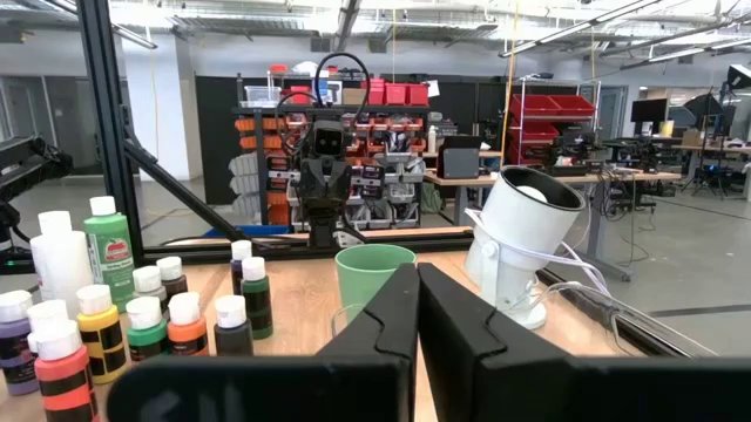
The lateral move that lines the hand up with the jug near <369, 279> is two centimetres left.
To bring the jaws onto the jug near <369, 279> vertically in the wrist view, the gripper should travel thirteen centimetres down.
